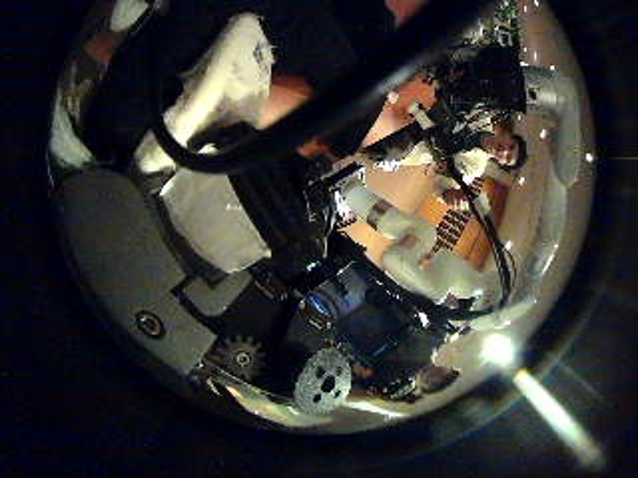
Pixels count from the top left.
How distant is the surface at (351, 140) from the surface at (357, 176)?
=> Around 7.5 in.
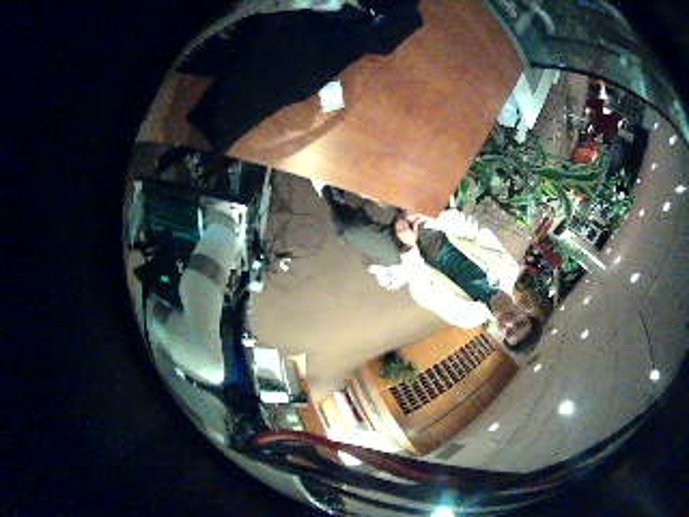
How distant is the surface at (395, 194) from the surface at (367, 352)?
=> Around 150.4 in.
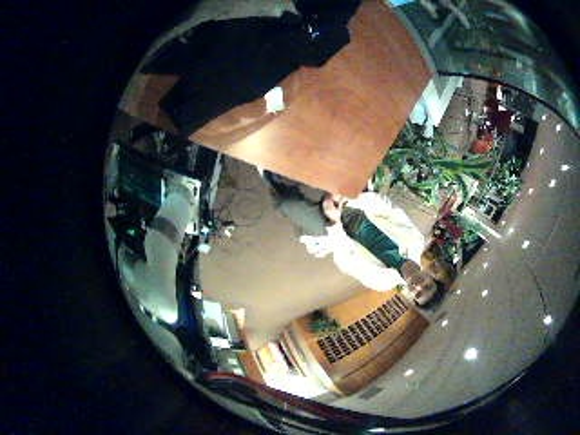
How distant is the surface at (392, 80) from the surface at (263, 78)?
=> Around 13.8 in.
